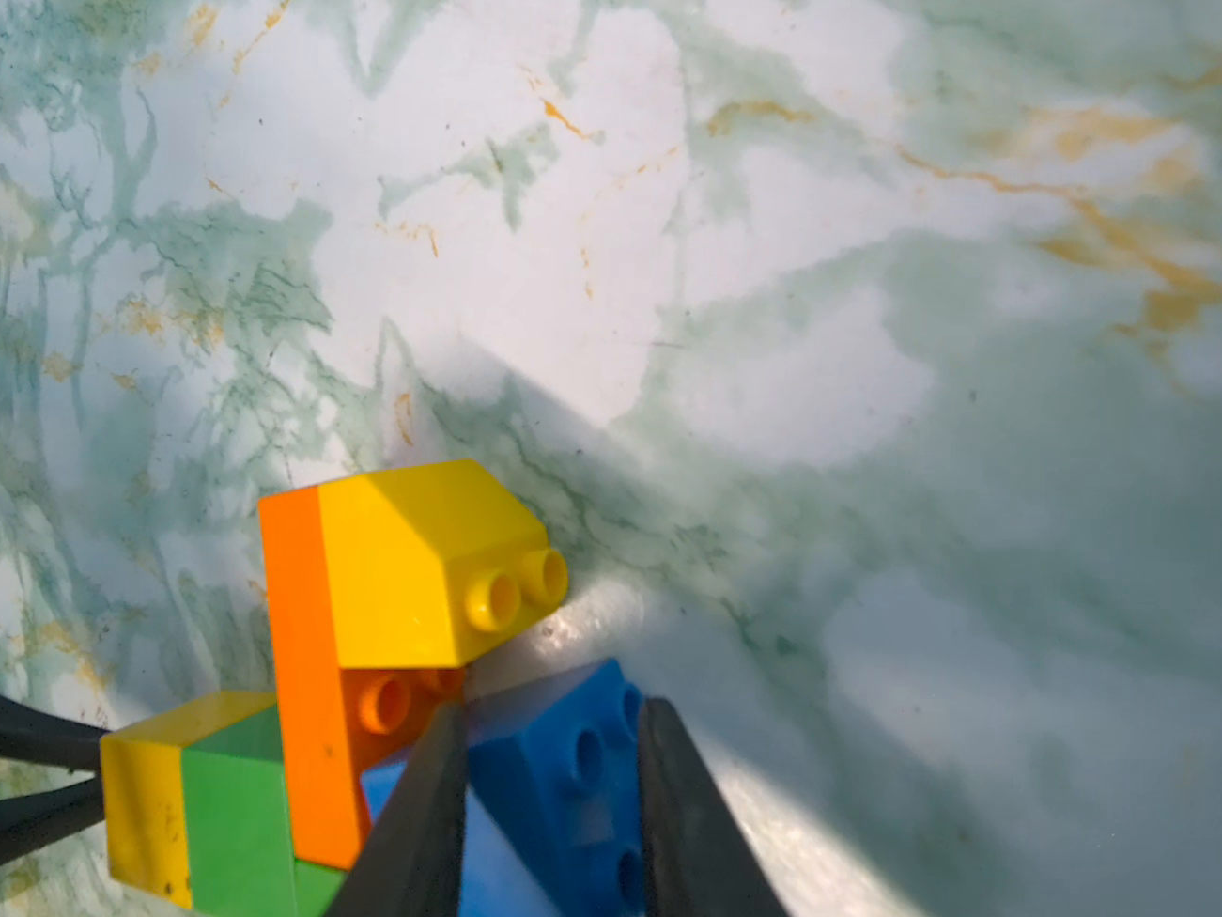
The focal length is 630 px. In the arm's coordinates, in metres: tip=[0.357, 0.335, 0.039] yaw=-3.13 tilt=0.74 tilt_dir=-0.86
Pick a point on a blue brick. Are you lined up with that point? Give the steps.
Blue brick: pixel (563, 765)
Going straight down, the gripper lands at: (537, 738)
Offset right in the picture ~ 0.006 m
Offset up in the picture ~ -0.001 m
Picture right, in the arm's axes = (cos(yaw), sin(yaw)) = (cos(-3.13), sin(-3.13)) = (-1.000, -0.012)
Picture up, in the arm's axes = (-sin(yaw), cos(yaw)) = (0.012, -1.000)
Move = offset right * picture right + offset up * picture up = 0.006 * (-1.000, -0.012) + (-0.001) * (0.012, -1.000) = (-0.006, 0.001) m
New position = tip + move = (0.357, 0.335) + (-0.006, 0.001) = (0.351, 0.336) m
Length of the move = sqrt((-0.006)**2 + 0.001**2) = 0.006 m
Lined up (within 0.02 m)? 0.006 < 0.02, so yes
